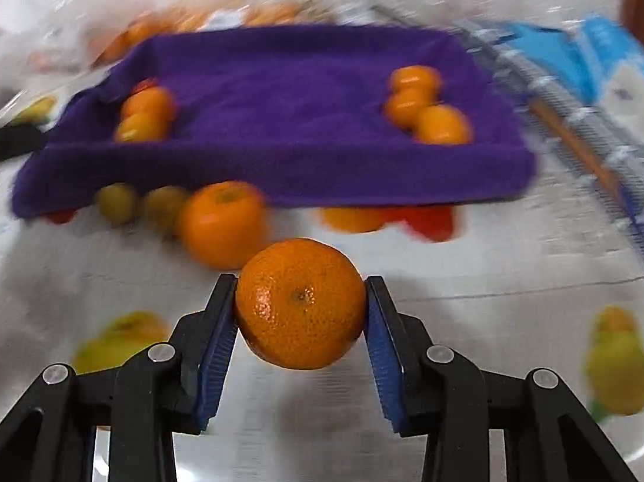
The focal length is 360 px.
<question>From the camera's perspective, is 'to the right of the oval orange fruit @ (442, 125)' a wrong description of where the large orange mandarin @ (299, 292) is?
[A] no
[B] yes</question>
<answer>[B]</answer>
<question>Turn this picture upside down. Is the large orange mandarin @ (299, 292) then on the left or right of the oval orange fruit @ (442, 125)?
[A] right
[B] left</question>
<answer>[A]</answer>
<question>Using the usual image convention with the origin at the top-left corner, which has a smaller row index: the large orange mandarin @ (299, 292) or the oval orange fruit @ (442, 125)?
[A] the oval orange fruit
[B] the large orange mandarin</question>
<answer>[A]</answer>
